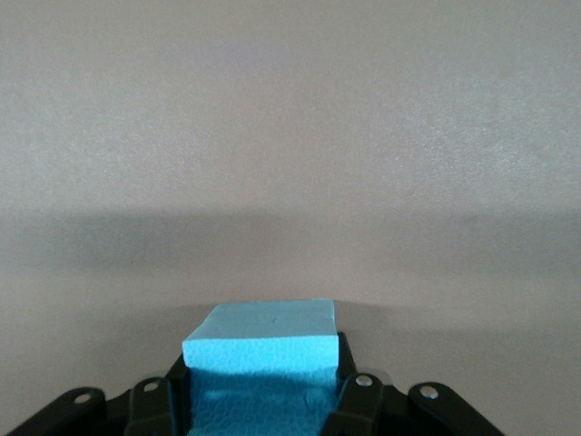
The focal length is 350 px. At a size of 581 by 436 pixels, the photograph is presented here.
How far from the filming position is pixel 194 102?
0.178 meters

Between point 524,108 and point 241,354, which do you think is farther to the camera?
point 524,108

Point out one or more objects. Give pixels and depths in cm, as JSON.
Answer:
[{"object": "sky-blue block", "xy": [261, 351], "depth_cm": 12.2}]

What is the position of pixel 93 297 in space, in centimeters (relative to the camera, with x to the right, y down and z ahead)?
(-10.8, 4.3, 19.0)

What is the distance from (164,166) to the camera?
182 mm

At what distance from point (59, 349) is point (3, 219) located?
0.078 metres

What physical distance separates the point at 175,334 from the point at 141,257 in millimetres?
45

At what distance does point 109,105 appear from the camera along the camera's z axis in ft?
0.594

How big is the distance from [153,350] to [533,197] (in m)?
0.211

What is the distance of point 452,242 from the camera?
0.175 metres

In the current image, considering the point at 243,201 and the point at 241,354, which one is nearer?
the point at 241,354

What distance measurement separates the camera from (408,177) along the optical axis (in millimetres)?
173

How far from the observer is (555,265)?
17.2cm

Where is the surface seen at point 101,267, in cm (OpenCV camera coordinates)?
(-10.3, 2.6, 18.9)

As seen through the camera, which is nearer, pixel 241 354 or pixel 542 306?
pixel 241 354

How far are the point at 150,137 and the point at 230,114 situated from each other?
44 millimetres

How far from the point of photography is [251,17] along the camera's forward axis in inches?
6.79

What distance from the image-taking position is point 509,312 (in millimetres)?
175
